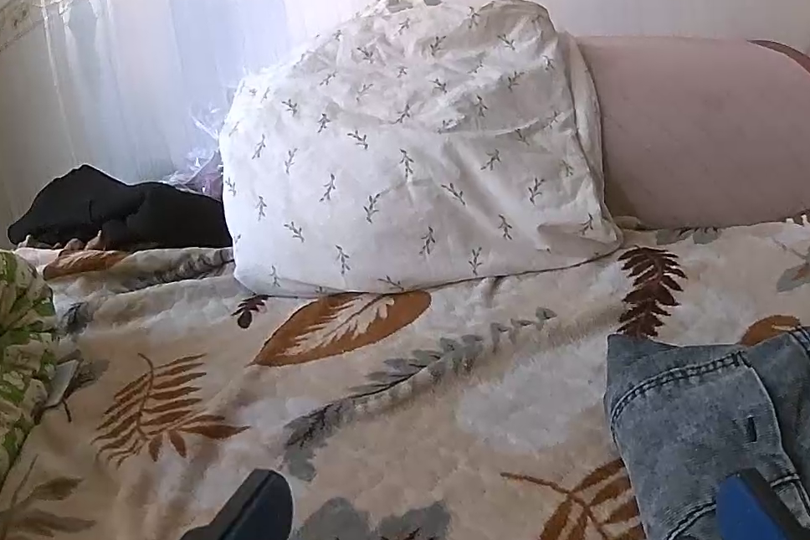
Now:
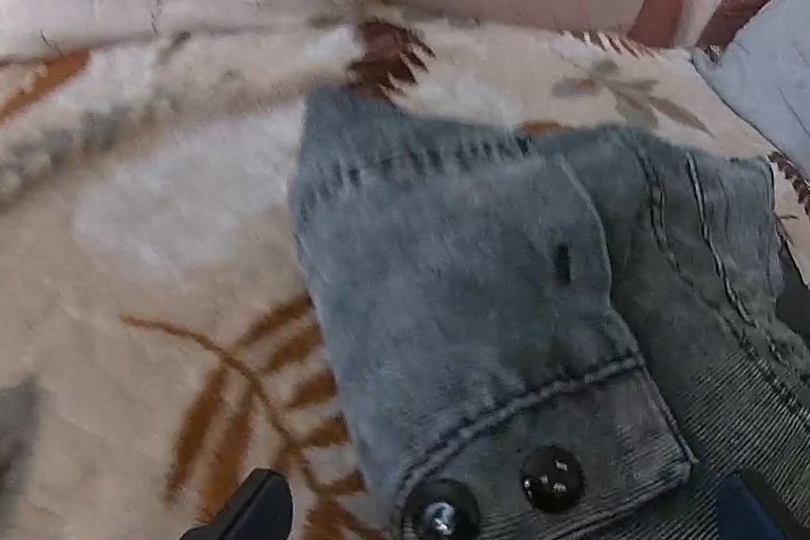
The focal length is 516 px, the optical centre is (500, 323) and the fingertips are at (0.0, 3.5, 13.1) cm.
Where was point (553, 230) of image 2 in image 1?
[746, 411]
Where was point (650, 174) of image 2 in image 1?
out of view
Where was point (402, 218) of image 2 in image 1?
[668, 414]
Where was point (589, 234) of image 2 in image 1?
[766, 411]
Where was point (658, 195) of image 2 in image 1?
out of view
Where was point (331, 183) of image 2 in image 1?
[630, 396]
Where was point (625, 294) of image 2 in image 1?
[793, 441]
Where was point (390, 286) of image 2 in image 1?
[663, 451]
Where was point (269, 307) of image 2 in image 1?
[593, 468]
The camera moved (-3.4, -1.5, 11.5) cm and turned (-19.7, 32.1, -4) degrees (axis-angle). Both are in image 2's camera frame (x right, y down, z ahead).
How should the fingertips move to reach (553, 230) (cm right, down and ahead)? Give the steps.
Same point in image 1: (746, 411)
Lens distortion: too large to triangulate
Depth ~ 12.7 cm
Right of the camera = (x - centre x) * depth / focal length = (553 - 500) * 12.7 / 516 = 1.3 cm
Down from the camera = (y - centre y) * depth / focal length = (230 - 323) * 12.7 / 516 = -2.3 cm
From the fingertips = (right, down, depth) - fingertips = (1.3, -2.3, 12.7) - (0.0, 3.5, 13.1) = (1.3, -5.8, -0.4) cm
Between the fingers? no
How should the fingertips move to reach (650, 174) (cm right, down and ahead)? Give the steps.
Same point in image 1: out of view, so can't triangulate
Depth ~ 16.6 cm
Right of the camera ~ 5.1 cm
Down from the camera ~ -5.1 cm
From the fingertips = (right, down, depth) - fingertips = (5.1, -5.1, 16.6) - (0.0, 3.5, 13.1) = (5.1, -8.6, 3.5) cm
Between the fingers? no
